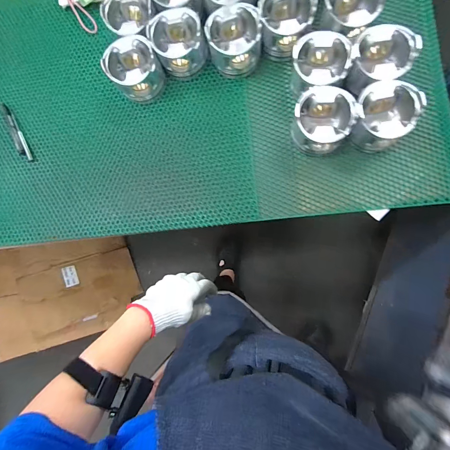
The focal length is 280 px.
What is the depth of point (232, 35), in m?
0.570
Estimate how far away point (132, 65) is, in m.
0.605
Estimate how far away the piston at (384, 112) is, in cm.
57.7
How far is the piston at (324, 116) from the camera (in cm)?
59.2
